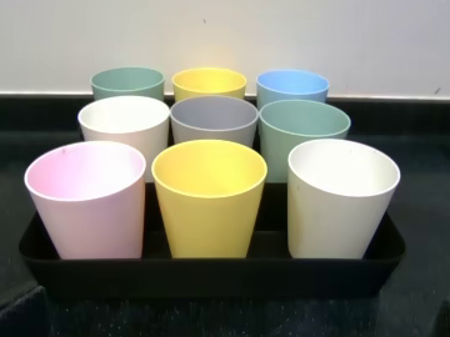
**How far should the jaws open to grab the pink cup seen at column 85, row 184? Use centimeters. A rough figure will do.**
Best guess: 7cm.

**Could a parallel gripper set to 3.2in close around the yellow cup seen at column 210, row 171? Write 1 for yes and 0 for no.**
1

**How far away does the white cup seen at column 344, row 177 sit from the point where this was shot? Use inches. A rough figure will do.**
Looks like 12in.

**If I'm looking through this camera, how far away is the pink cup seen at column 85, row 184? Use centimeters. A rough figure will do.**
It's 28cm away.

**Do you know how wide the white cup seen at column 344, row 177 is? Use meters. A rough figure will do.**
The white cup seen at column 344, row 177: about 0.06m.

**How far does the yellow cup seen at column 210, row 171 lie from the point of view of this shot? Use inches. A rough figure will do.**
About 12in.

